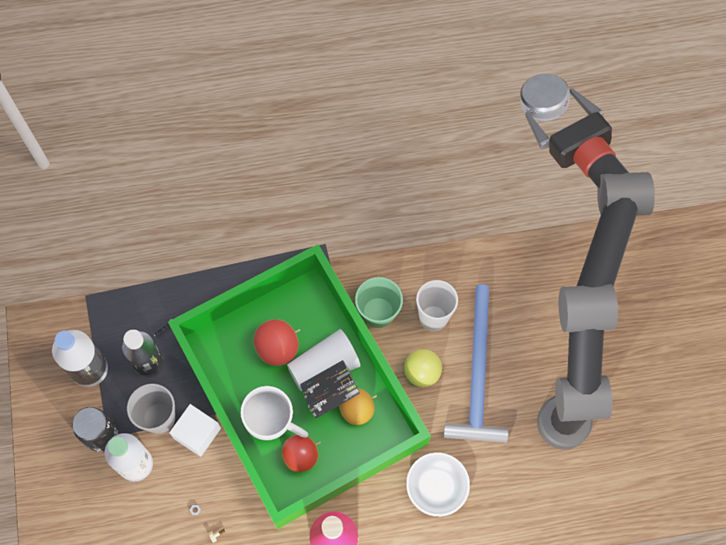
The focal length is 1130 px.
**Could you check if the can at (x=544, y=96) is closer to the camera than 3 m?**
yes

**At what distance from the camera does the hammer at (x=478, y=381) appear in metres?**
approx. 2.01 m

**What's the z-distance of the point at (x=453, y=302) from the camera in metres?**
approx. 2.00 m

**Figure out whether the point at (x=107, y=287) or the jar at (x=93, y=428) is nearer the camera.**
the jar at (x=93, y=428)

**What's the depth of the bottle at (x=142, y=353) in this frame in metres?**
approx. 1.92 m

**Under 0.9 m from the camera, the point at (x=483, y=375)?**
no

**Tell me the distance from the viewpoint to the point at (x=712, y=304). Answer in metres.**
approx. 2.08 m

